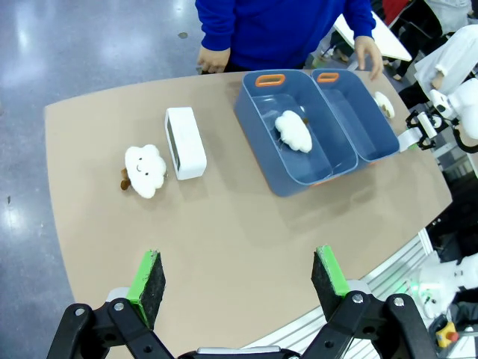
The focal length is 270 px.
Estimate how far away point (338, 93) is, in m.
0.770
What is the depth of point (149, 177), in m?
0.457
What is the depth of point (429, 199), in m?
0.759
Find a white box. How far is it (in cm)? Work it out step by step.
Position in the image: (184, 143)
Endpoints: (176, 107), (194, 177)
Apparent size = √((194 − 176)² + (177 − 107)²) = 72 px
Actual size ≈ 13.7 cm
Depth = focal length × actual size ÷ apparent size = 270 × 13.7 ÷ 72 = 51.4 cm
